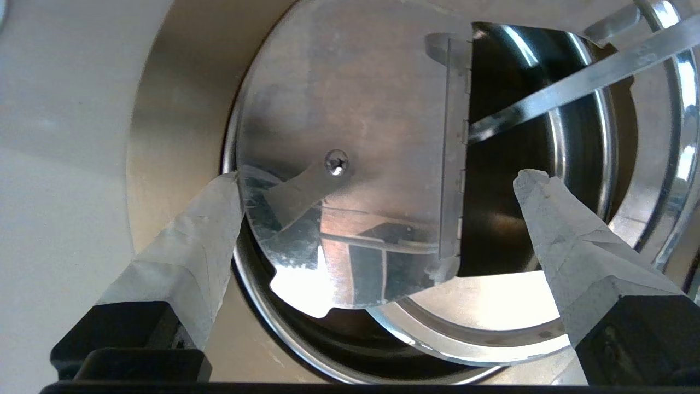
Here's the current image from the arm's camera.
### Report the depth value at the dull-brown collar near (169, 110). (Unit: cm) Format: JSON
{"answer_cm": 15.1}

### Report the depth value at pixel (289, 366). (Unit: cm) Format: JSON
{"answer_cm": 18.0}

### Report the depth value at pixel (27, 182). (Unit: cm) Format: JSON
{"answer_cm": 13.8}

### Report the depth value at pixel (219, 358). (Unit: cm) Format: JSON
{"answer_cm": 16.8}

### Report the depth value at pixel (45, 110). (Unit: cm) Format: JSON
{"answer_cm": 13.7}

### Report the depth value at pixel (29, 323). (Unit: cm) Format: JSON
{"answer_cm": 14.4}

